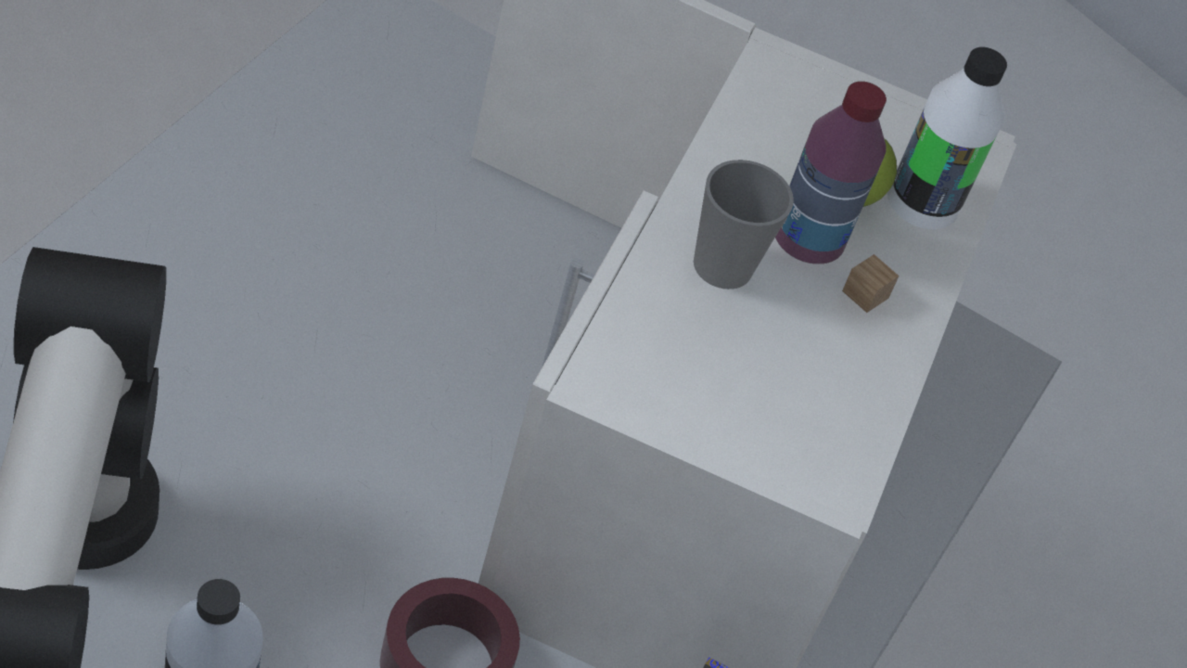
<question>How far does the cup @ (733, 238) sit from pixel (243, 264) in feet?</question>
<answer>About 1.8 ft apart.</answer>
<question>How far from the block @ (870, 283) is the bottle @ (835, 176) in feet?</question>
<answer>Somewhere around 0.3 ft.</answer>
<question>is the camera less than 4 ft away from the cup @ (733, 238)</question>
<answer>no</answer>
<question>If I'm looking through this camera, how far away is pixel (557, 514) in feet?</question>
<answer>I'd estimate 5.0 ft.</answer>
<question>Tell me the distance from the viewpoint to the bottle @ (835, 176). (in feet)</question>
<answer>Close to 5.0 ft.</answer>
